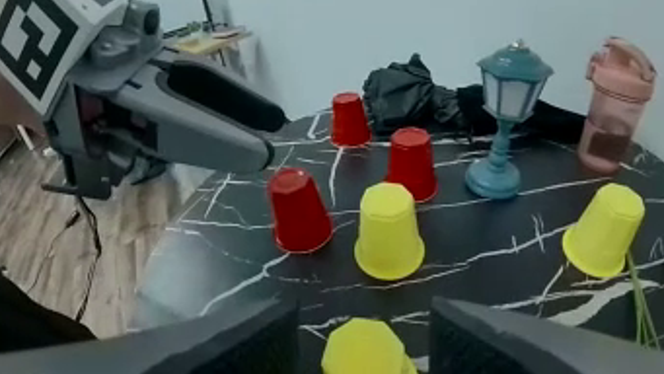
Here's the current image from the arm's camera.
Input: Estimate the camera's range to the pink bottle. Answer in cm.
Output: 30.3 cm.
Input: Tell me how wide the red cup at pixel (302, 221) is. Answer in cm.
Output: 5.2 cm.
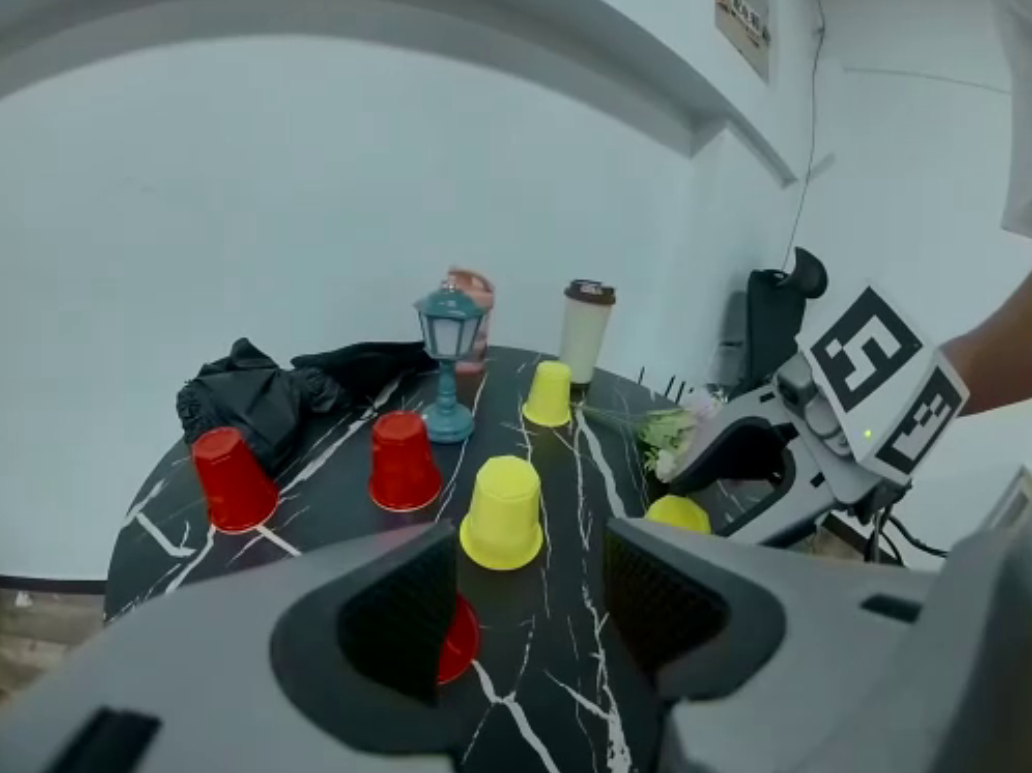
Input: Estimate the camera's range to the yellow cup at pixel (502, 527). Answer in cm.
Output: 22.6 cm.
